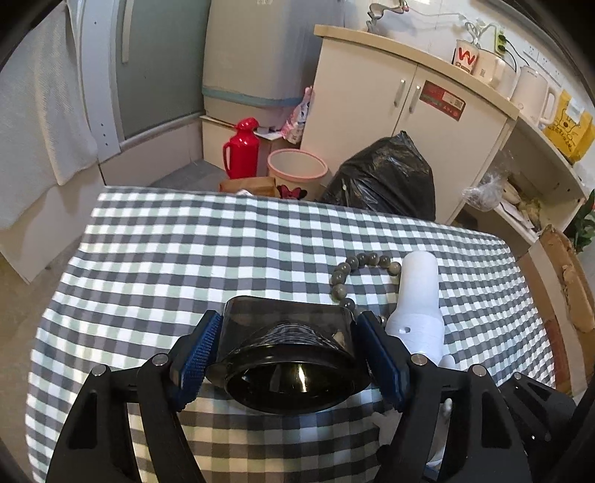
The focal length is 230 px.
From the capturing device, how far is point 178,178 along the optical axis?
106.2 centimetres

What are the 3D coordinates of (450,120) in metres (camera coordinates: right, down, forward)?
(0.517, -0.430, 0.500)

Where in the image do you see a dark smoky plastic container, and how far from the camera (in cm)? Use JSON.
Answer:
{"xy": [286, 346], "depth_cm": 8.2}

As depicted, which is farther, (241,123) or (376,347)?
(241,123)

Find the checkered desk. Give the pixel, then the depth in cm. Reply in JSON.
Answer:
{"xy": [186, 260], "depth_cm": 16.3}

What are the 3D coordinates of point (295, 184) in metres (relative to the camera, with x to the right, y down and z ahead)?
(0.026, -0.258, 0.810)

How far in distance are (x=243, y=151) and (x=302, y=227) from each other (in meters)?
0.72

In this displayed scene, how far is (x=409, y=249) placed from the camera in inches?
8.52

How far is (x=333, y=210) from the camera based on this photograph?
230 mm

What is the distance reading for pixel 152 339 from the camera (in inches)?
4.81

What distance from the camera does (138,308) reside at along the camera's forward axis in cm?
13.3

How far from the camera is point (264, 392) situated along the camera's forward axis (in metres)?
0.11

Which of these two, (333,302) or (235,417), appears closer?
(235,417)

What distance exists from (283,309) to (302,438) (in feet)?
0.27

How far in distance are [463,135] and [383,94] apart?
29.7cm

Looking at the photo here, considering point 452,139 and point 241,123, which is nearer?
point 452,139

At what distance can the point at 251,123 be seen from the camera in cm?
74.6

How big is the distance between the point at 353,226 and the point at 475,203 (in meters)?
0.69

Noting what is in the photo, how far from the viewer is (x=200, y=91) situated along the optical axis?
883mm
